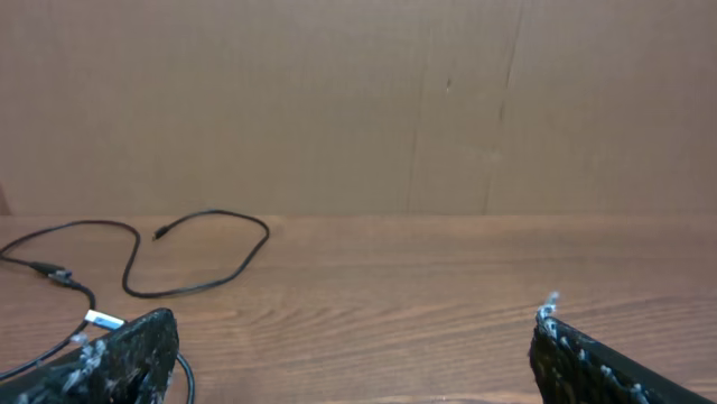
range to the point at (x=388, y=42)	560 millimeters
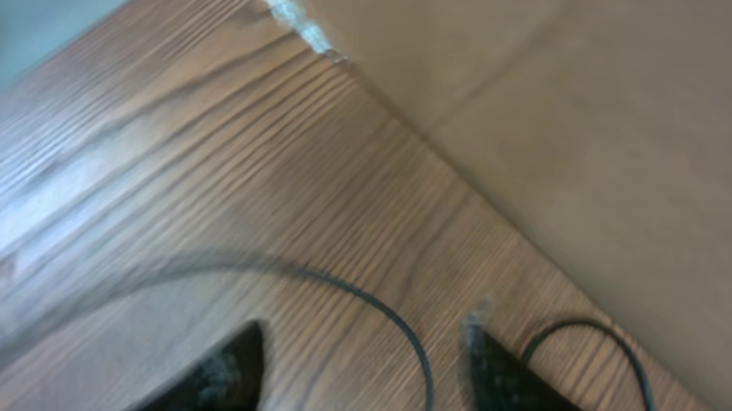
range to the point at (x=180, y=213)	241 millimeters
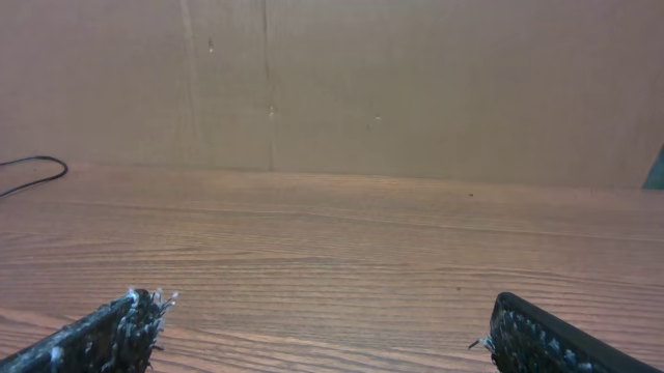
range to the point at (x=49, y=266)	394 millimeters
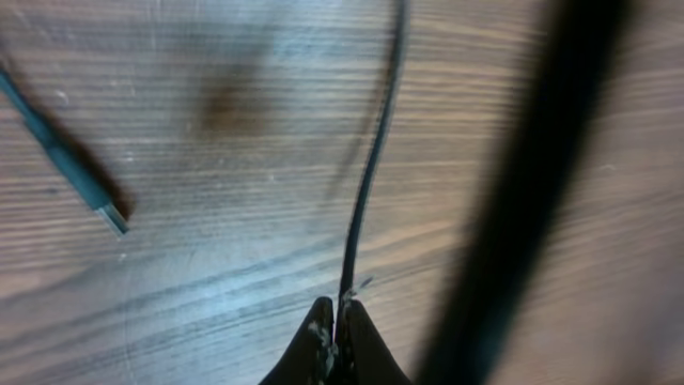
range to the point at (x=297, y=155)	150 millimeters
